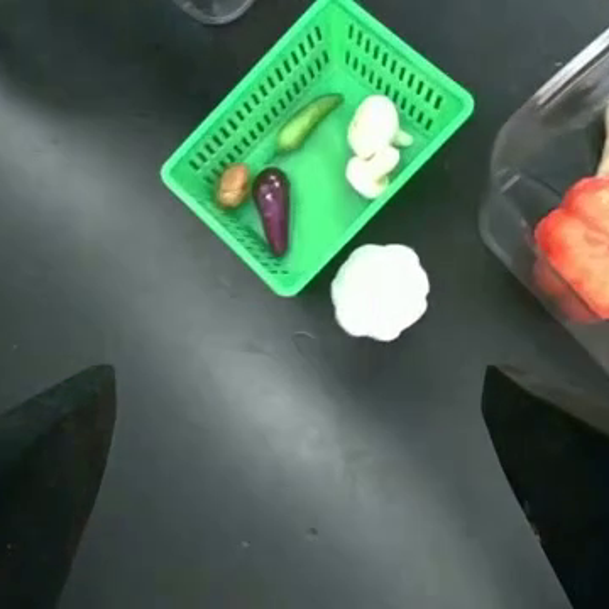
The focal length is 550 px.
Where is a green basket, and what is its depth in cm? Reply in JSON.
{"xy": [213, 161], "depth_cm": 35.7}
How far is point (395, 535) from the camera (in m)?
0.343
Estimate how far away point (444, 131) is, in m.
0.304
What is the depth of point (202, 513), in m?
0.368
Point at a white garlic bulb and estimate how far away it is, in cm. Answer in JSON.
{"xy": [376, 290], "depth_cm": 32.3}
